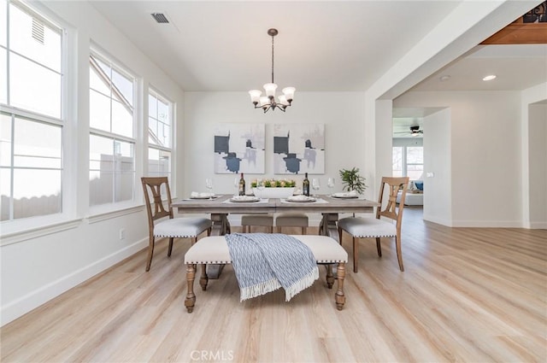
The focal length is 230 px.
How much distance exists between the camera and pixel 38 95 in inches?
73.1

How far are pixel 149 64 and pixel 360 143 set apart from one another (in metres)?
3.80

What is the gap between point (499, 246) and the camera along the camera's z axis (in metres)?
3.23

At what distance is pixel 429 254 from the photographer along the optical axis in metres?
2.89

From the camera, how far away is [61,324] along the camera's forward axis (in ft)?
4.97

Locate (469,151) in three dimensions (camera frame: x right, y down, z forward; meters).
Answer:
(3.76, -0.57, 4.47)

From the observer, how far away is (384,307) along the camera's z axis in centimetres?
171

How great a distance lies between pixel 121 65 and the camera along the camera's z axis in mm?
2787

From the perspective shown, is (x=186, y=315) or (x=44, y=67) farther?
(x=44, y=67)

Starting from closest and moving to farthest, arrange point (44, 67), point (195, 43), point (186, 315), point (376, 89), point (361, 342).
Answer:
point (361, 342) → point (186, 315) → point (44, 67) → point (195, 43) → point (376, 89)

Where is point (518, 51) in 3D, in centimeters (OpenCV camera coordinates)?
(314, -167, 300)

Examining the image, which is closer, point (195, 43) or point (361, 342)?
point (361, 342)

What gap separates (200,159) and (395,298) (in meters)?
3.93

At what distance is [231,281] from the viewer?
2.17 metres

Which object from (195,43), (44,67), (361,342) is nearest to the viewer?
(361,342)

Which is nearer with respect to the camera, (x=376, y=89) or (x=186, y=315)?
(x=186, y=315)

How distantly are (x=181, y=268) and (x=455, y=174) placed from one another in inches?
198

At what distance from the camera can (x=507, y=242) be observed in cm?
343

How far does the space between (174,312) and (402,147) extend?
10.7 m

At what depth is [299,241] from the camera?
1770 millimetres

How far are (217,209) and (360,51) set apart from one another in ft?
8.99

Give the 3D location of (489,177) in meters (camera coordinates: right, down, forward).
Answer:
(4.11, -0.08, 4.45)

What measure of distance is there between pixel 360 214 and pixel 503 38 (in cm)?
315
